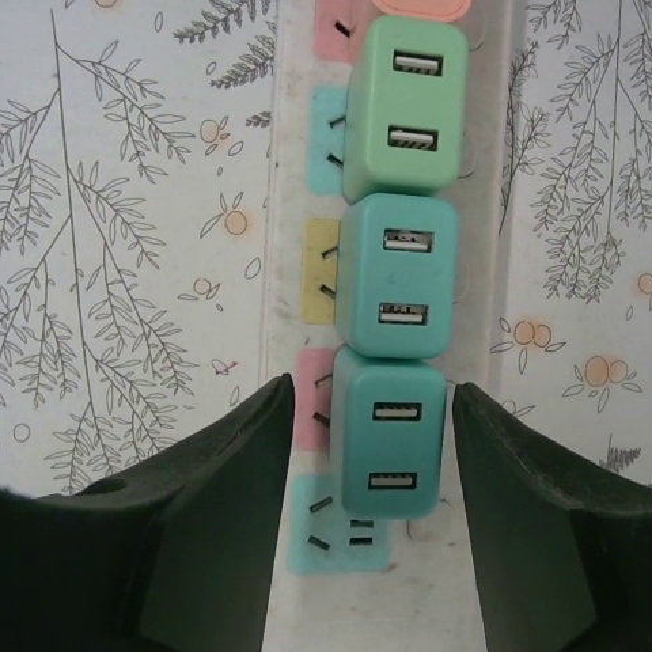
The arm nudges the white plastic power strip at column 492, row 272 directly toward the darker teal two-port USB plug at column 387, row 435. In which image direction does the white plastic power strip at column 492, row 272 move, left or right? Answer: Left.
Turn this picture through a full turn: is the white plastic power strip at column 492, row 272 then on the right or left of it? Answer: Right.
